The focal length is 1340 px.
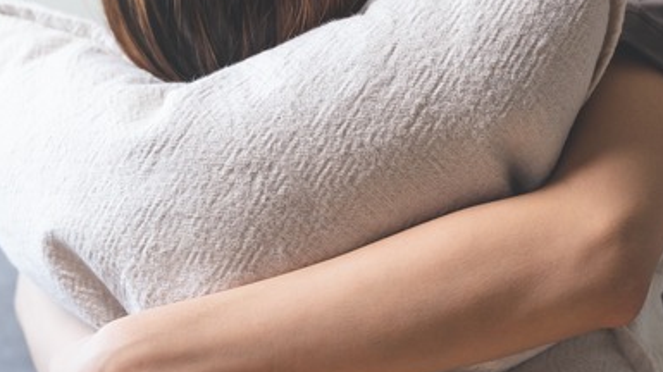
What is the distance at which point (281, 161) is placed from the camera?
735mm

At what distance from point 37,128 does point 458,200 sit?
0.86 feet

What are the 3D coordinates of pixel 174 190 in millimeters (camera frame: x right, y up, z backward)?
(-87, -2, -751)

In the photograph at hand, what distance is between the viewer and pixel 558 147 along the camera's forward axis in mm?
764

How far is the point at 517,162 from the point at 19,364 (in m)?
0.97

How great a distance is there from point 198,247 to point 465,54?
0.19 metres

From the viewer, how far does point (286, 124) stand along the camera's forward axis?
734mm

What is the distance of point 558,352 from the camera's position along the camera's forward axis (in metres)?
0.78

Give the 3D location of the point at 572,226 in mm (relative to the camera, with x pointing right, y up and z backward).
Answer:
(135, -23, -748)

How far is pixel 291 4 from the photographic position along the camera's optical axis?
0.83 meters

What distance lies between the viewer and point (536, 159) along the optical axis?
759mm

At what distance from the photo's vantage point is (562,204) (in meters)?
0.75

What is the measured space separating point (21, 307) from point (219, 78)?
367 millimetres

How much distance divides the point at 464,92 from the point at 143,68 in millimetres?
267

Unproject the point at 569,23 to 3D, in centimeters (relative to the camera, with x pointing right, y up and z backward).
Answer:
(13, 9, -72)

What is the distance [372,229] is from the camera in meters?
0.77

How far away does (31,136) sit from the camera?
0.83 m

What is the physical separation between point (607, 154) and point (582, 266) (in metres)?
0.07
